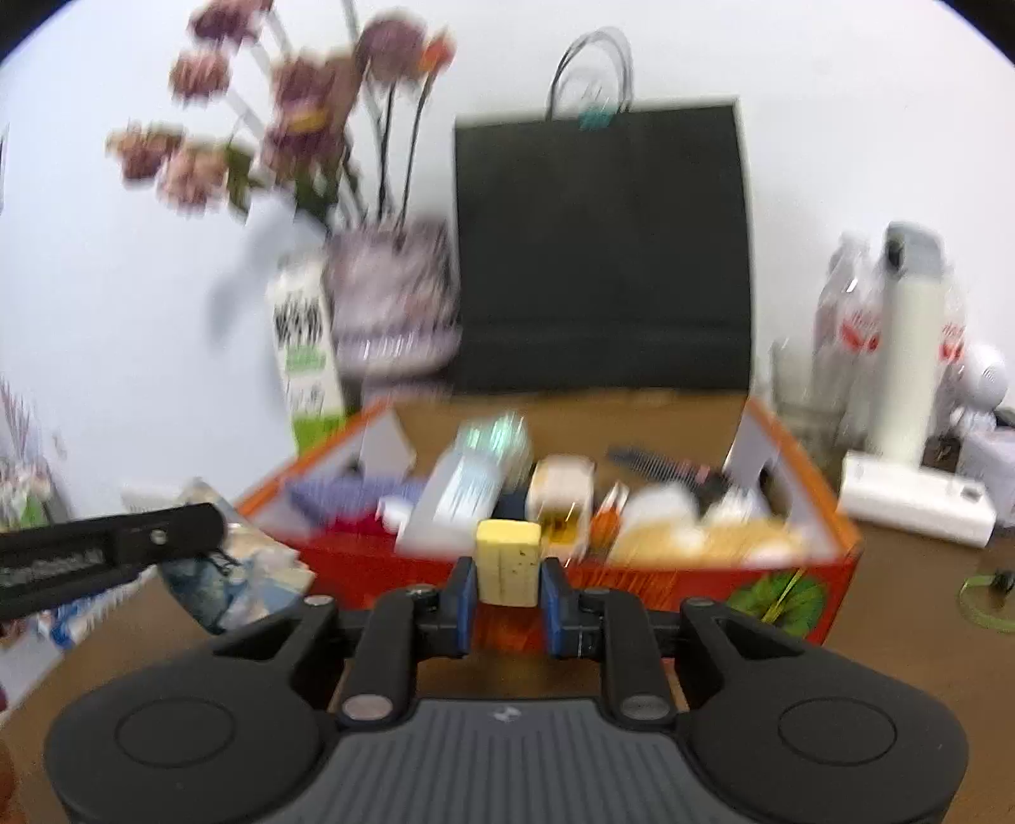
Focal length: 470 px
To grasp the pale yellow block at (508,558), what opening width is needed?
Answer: roughly 1.8 centimeters
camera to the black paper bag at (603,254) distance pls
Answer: Estimated at 36.2 centimeters.
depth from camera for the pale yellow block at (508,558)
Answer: Looks like 12.6 centimeters.
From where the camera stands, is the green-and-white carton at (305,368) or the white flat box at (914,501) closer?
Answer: It's the white flat box.
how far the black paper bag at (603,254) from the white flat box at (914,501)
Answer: The distance is about 32.4 centimeters.
